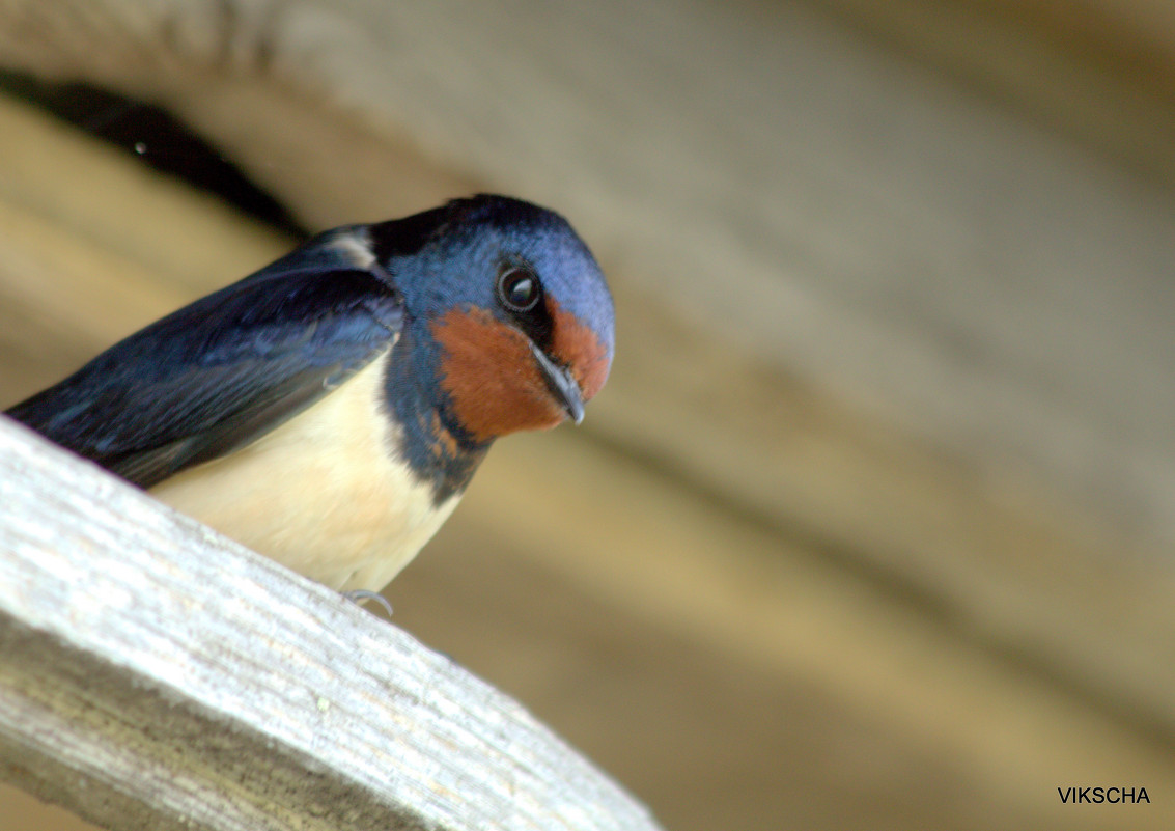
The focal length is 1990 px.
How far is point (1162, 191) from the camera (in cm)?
31.0
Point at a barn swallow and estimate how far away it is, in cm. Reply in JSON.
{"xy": [351, 383], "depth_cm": 27.9}
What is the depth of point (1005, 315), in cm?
30.4
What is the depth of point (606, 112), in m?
0.297
